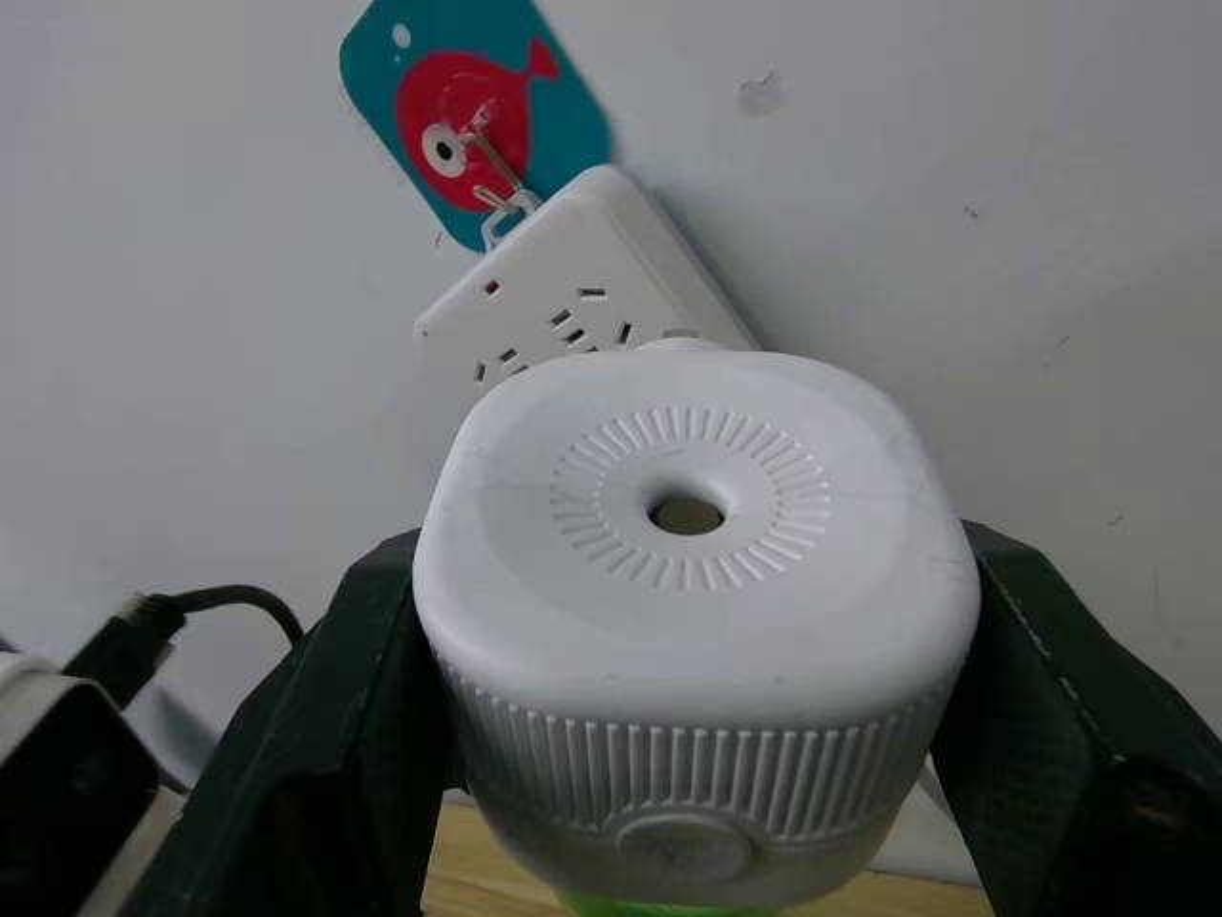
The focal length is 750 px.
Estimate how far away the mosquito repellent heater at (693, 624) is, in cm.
6.7
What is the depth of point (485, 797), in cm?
7.6
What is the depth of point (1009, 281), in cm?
18.3
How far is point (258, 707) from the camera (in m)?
0.062
